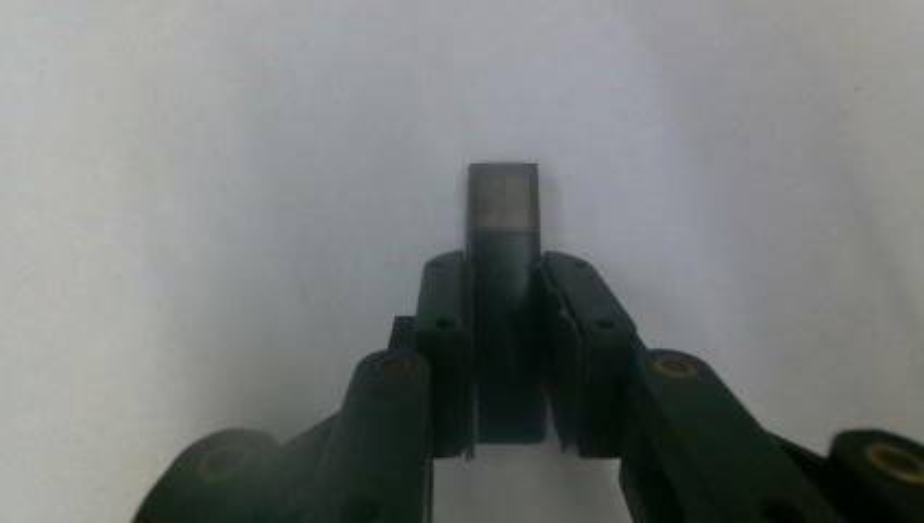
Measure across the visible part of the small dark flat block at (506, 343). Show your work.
Physical size ≈ 5.2 cm
Opposite edges: (501, 163), (510, 442)
Apparent size = √((510 - 501)² + (442 - 163)²) = 279 px
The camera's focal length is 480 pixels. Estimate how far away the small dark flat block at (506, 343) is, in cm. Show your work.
Depth = focal length · physical size / apparent size = 480 · 5.2 / 279 = 8.9 cm
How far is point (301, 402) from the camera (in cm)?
11.5
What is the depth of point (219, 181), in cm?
12.0
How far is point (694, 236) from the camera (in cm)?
11.2
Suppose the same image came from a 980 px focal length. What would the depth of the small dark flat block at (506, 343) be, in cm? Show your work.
Depth = focal length · physical size / apparent size = 980 · 5.2 / 279 = 18.3 cm
